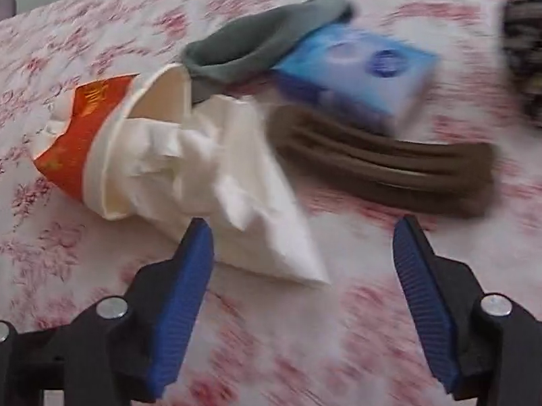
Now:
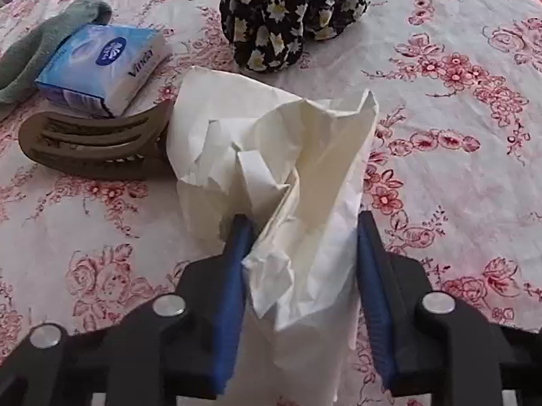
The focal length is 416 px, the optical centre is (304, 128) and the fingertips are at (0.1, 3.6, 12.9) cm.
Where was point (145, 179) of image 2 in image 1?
[434, 214]
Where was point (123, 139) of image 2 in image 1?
[421, 167]
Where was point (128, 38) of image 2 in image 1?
[405, 54]
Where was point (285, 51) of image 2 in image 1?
out of view
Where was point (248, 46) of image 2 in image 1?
[540, 101]
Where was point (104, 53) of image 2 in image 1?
[378, 63]
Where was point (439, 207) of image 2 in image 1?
out of view
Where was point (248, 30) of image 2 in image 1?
out of view
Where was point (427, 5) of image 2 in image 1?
out of view
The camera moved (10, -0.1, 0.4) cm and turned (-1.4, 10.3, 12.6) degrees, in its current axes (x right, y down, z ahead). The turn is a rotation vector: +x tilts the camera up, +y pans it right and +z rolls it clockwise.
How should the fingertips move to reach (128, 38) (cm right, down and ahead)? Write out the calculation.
Match in image 1: (405, 54)
Lens distortion: too large to triangulate
Depth by eye ≈ 20.9 cm
Right of the camera ≈ -9.6 cm
Down from the camera ≈ -4.9 cm
Offset = (right, down, depth) - fingertips = (-9.6, -4.9, 20.9) - (0.1, 3.6, 12.9) = (-9.7, -8.5, 8.0) cm
Is that point where the fingertips would close? no
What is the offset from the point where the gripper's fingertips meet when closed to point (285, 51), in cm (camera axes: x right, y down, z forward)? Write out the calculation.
Match in image 1: out of view, so can't triangulate
Depth by eye ≈ 18.5 cm
Right of the camera = (x - centre x) * depth / focal length = (285 - 304) * 18.5 / 416 = -0.8 cm
Down from the camera = (y - centre y) * depth / focal length = (51 - 128) * 18.5 / 416 = -3.4 cm
Offset = (right, down, depth) - fingertips = (-0.8, -3.4, 18.5) - (0.1, 3.6, 12.9) = (-0.9, -7.0, 5.6) cm
Is that point where the fingertips would close? no
